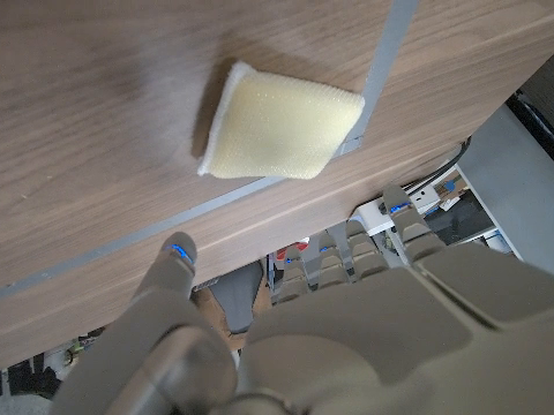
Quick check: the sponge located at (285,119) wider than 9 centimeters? No
